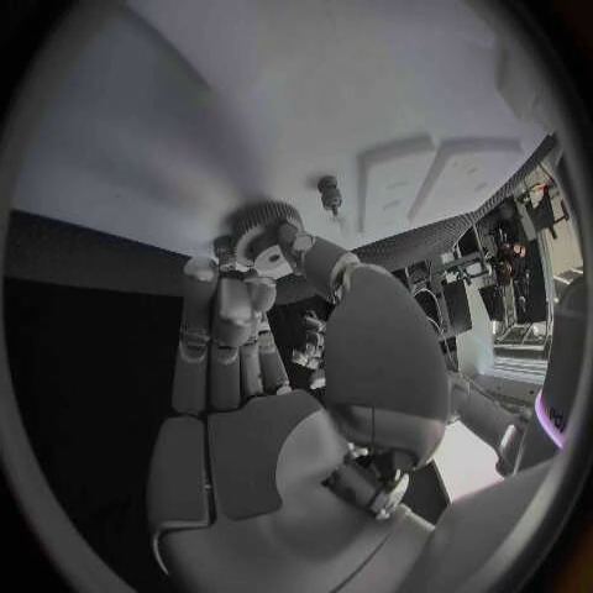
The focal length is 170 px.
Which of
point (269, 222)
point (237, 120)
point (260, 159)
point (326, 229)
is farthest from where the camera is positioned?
point (326, 229)

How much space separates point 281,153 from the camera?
7.7cm

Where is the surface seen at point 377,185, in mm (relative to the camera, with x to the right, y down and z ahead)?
(63, -65, 103)

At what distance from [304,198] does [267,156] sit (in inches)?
1.80

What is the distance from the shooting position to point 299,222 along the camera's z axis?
0.397 feet

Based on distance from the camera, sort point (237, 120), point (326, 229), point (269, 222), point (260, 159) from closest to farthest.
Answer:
point (237, 120)
point (260, 159)
point (269, 222)
point (326, 229)

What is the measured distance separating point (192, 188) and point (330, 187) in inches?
3.37

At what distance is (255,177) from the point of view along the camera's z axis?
8.7 cm

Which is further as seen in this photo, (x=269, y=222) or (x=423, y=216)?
(x=423, y=216)

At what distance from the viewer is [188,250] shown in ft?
0.44

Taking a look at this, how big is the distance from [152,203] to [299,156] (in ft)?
0.30

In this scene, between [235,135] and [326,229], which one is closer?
[235,135]

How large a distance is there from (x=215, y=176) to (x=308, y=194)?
65 mm

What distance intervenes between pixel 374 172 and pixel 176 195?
12.5cm

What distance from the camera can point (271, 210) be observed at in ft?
0.36

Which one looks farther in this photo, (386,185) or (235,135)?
(386,185)

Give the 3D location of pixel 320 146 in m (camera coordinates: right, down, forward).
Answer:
(0.016, -0.065, 0.076)

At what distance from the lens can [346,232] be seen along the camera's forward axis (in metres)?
0.18

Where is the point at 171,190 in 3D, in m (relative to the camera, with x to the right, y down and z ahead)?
(-0.070, -0.049, 0.074)

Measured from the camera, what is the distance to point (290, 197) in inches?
4.38

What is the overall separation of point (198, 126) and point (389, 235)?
0.831 feet

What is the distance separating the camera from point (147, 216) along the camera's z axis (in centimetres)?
8.1

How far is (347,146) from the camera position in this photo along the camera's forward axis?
0.253ft
